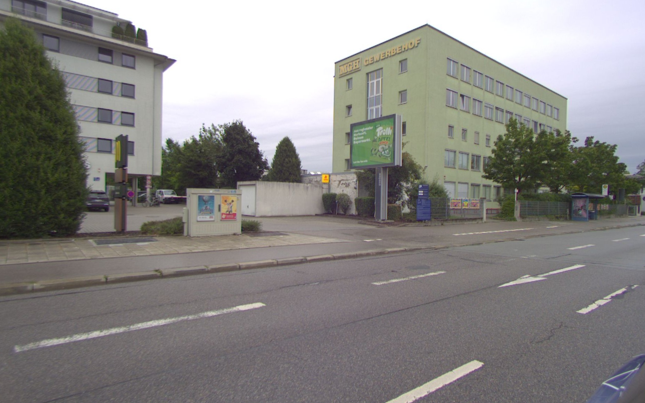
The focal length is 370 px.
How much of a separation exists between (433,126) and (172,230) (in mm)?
32085

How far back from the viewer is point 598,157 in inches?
1608

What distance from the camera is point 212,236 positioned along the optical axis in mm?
12702

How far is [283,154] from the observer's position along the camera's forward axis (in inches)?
1225

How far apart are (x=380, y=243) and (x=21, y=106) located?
11.6 metres

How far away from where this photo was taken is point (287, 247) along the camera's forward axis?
1140 cm

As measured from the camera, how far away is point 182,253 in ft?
31.7

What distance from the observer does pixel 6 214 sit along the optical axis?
9809 mm

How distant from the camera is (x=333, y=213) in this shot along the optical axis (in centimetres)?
2758

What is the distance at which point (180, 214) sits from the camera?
44.3ft

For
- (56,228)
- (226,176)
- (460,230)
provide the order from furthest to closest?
(226,176), (460,230), (56,228)

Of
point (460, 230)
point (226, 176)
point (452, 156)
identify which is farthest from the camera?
point (452, 156)

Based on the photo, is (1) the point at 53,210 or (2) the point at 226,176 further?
(2) the point at 226,176

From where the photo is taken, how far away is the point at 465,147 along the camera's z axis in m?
42.6

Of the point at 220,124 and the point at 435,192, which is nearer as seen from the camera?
the point at 435,192

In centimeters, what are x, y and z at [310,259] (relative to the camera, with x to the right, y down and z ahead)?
(-34, 153, 1014)

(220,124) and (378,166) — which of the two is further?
(220,124)

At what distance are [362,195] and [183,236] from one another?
1633cm

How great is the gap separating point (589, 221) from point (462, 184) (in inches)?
499

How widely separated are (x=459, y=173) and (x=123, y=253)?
38880 millimetres

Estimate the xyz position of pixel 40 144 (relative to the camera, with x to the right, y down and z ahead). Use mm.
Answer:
(-7963, -1551, 10305)

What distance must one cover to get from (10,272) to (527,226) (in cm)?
2597

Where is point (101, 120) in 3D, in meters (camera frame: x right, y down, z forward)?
(-20.80, -7.30, 34.36)
